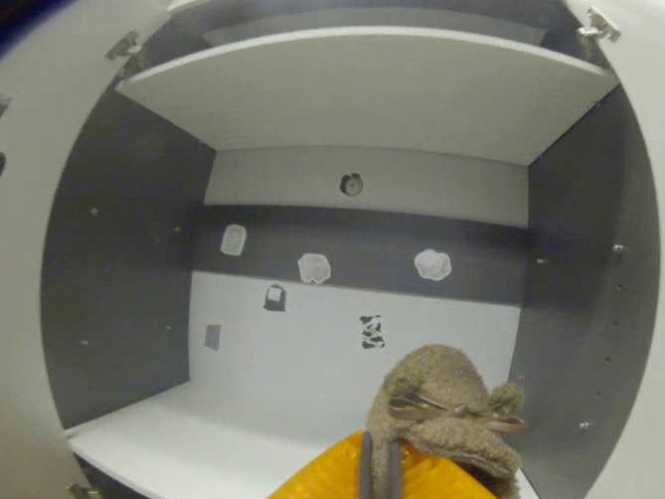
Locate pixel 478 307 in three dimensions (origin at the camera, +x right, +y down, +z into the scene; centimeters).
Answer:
(19.3, 8.4, 38.2)

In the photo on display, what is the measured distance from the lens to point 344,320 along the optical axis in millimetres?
421

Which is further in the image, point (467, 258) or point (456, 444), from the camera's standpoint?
point (467, 258)

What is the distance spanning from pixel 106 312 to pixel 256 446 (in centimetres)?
24.9

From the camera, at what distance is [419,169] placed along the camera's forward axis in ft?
1.409

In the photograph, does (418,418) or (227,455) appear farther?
(227,455)

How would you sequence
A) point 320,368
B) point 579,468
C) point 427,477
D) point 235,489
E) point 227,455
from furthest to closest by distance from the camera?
point 320,368
point 227,455
point 235,489
point 579,468
point 427,477

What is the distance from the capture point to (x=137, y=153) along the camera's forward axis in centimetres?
32.7

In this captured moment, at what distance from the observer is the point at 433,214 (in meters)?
0.416

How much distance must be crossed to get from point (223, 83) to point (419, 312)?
0.409 m

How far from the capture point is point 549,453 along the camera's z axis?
0.564 ft

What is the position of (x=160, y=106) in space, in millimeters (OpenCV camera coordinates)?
(-237, -228, 345)

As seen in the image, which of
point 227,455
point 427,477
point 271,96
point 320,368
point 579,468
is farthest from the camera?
point 320,368

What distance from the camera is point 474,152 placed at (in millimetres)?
402

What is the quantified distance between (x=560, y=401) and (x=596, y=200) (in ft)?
0.670

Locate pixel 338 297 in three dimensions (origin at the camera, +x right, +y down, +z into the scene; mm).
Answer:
(8, 74, 427)

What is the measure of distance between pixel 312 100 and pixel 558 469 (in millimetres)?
486

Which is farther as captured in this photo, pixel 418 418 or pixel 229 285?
pixel 229 285

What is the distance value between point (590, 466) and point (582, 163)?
0.294m

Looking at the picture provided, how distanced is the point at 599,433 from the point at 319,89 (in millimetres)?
434

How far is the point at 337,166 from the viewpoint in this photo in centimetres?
45.3

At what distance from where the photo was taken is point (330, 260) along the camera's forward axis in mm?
436

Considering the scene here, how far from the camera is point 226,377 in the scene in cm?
44.4
